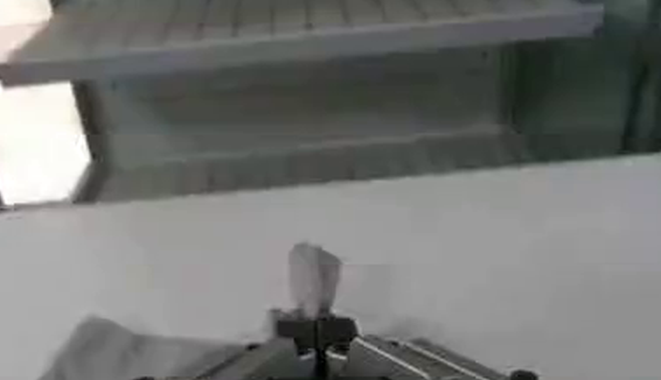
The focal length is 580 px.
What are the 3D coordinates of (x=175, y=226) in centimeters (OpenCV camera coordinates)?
(-9.1, 2.2, 33.6)

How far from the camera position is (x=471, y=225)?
0.322 m

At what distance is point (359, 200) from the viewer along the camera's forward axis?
1.148 ft

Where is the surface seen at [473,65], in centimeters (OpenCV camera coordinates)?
(29.9, -26.1, 124.6)

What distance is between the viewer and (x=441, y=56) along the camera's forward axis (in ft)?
4.038

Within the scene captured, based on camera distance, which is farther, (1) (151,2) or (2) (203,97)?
(2) (203,97)

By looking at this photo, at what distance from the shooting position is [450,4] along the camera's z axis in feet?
3.012

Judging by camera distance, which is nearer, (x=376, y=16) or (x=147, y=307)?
(x=147, y=307)

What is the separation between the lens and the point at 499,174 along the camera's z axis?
1.204ft

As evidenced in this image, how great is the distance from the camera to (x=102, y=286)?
29.3 centimetres

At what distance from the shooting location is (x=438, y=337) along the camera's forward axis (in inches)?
9.89

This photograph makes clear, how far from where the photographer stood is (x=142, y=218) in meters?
0.345

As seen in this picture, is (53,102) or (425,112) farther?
(53,102)

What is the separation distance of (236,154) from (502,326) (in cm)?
110.6

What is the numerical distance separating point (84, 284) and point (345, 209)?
0.150m

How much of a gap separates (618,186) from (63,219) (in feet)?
1.094

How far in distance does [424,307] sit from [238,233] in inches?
4.56

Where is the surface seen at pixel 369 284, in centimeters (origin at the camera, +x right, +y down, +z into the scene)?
(1.9, 4.6, 28.4)

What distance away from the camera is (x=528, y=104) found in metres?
1.199

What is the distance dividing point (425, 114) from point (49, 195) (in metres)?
1.089

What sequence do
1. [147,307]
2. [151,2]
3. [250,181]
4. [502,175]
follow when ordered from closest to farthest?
1. [147,307]
2. [502,175]
3. [151,2]
4. [250,181]

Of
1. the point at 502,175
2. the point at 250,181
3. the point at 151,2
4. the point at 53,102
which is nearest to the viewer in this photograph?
the point at 502,175

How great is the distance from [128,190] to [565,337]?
1119 millimetres
